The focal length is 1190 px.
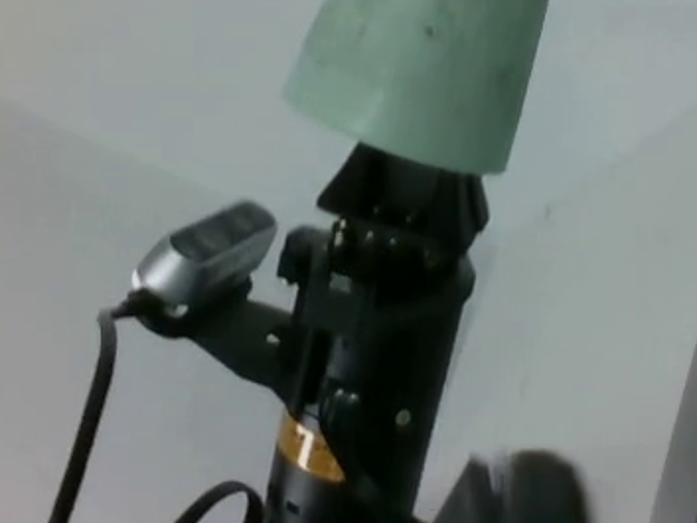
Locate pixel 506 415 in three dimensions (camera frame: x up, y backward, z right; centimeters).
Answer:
(-13.6, -106.0, 14.0)

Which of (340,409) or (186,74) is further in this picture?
(186,74)

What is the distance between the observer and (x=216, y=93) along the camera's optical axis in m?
1.218

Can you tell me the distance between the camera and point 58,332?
133.1 cm

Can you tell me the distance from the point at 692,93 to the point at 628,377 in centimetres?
23.4

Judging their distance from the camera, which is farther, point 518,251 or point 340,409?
point 518,251

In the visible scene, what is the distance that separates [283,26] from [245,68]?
0.340ft

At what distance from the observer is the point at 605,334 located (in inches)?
35.73

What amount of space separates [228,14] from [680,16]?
41.7 cm

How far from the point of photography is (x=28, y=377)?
1307 millimetres

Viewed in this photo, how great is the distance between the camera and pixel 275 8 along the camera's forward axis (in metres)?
1.030

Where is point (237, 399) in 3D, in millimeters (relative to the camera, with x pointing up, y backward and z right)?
(-159, -1385, -127)

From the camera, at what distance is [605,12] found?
0.860m

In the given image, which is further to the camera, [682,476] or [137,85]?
[137,85]

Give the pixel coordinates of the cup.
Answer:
(427, 18)

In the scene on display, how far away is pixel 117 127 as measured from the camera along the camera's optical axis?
138.0 cm

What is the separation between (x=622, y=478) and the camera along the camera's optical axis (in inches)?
30.71

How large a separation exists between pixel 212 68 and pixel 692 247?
21.38 inches
